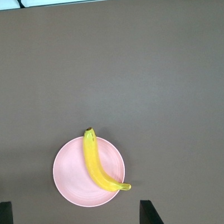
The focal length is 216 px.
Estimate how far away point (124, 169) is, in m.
0.597
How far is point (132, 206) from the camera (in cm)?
62.3
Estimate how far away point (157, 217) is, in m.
0.122
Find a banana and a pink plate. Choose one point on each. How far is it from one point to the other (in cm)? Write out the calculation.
Banana: at (97, 167), depth ≈ 58.9 cm
Pink plate: at (72, 184), depth ≈ 61.3 cm
Offset across the image ≈ 8.9 cm
Depth offset = 61.3 − 58.9 = 2.4 cm
Total distance = √(offset across the image² + depth offset²) = √(8.9² + 2.4²) = 9.2 cm
